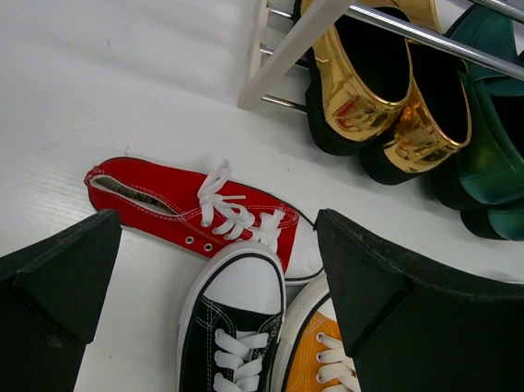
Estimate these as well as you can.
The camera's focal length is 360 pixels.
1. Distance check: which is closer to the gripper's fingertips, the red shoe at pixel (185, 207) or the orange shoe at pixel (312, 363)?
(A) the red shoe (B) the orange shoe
A
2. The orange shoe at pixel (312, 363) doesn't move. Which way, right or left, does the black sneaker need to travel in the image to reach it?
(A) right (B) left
A
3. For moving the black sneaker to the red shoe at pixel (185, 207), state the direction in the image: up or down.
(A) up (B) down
A
